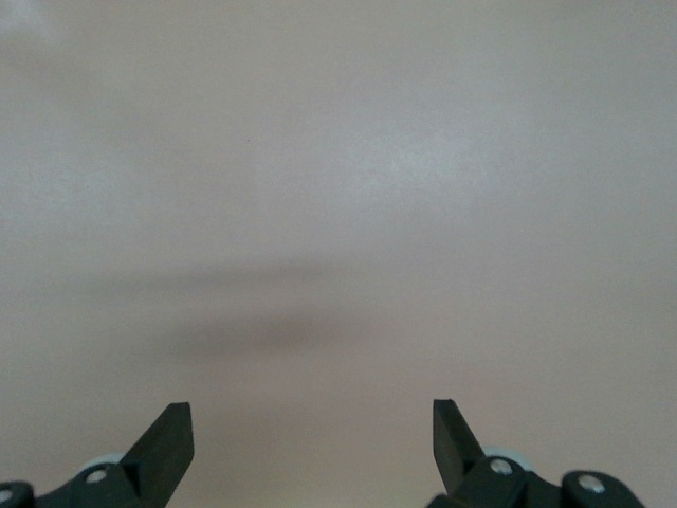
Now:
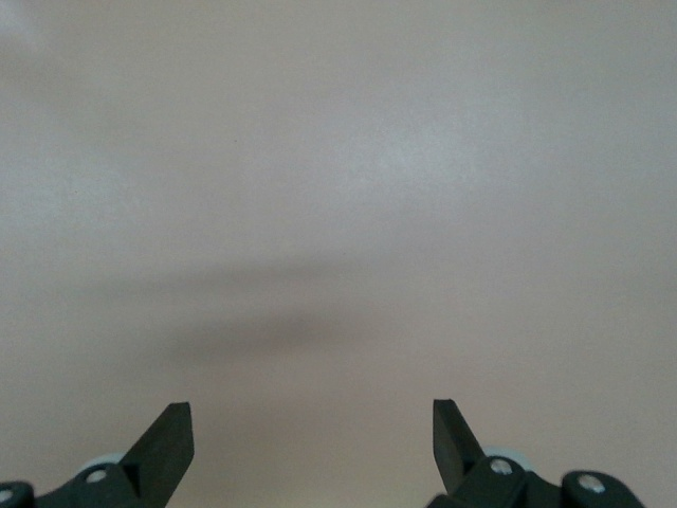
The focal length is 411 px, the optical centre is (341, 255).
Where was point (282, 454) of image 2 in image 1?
[286, 453]
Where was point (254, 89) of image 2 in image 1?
[268, 89]
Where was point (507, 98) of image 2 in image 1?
[519, 105]
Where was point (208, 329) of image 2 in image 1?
[216, 327]
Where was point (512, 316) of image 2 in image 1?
[518, 321]
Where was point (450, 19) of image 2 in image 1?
[464, 24]
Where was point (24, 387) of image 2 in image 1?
[30, 380]
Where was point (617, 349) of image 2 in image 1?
[621, 357]
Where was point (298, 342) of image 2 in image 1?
[305, 342]
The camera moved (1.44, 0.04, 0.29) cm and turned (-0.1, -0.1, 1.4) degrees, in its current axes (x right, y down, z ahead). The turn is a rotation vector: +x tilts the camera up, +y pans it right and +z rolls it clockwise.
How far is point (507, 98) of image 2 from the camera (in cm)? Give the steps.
In image 1: (519, 105)
Lens distortion: small
With the camera's turn undone = (519, 105) rotated by (0.1, 0.1, -1.4) degrees = (516, 100)
Shift in x = 516 - 507 = 9 px, too small to triangulate
Depth by eye: about 57.7 cm
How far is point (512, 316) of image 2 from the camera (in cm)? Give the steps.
In image 1: (518, 321)
Lens distortion: small
With the camera's turn undone = (518, 321) rotated by (0.1, 0.1, -1.4) degrees = (520, 316)
Shift in x = 520 - 512 = 8 px, too small to triangulate
Depth by eye: about 61.5 cm
